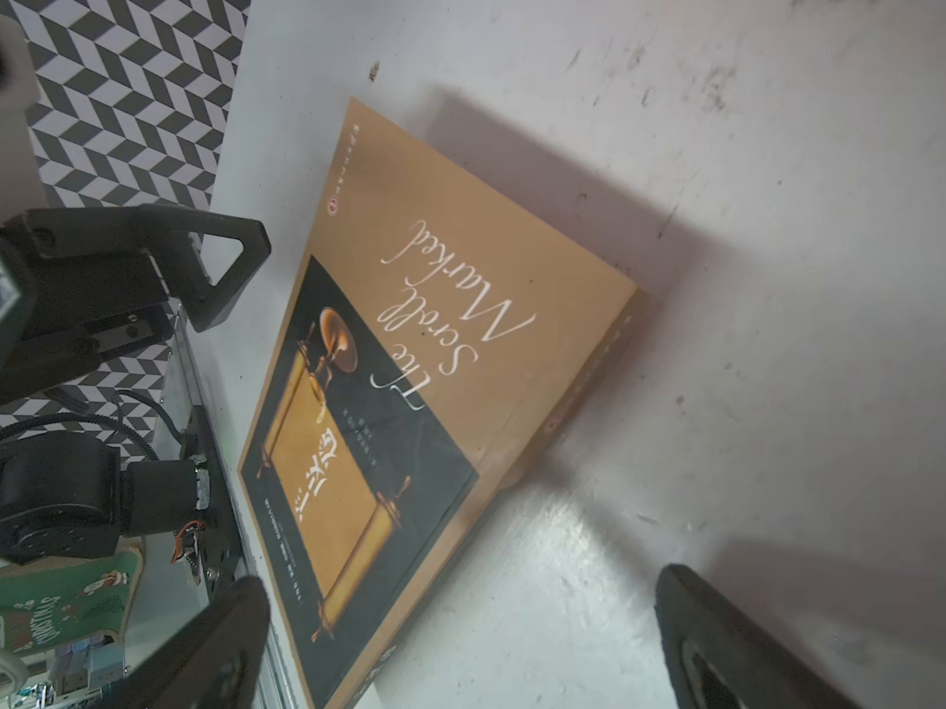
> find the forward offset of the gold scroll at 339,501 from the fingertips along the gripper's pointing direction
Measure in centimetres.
5.9 centimetres
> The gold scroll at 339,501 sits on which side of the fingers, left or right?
left
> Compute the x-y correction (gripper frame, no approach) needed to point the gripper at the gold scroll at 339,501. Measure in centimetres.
left by 3.7 centimetres, then down by 3.1 centimetres
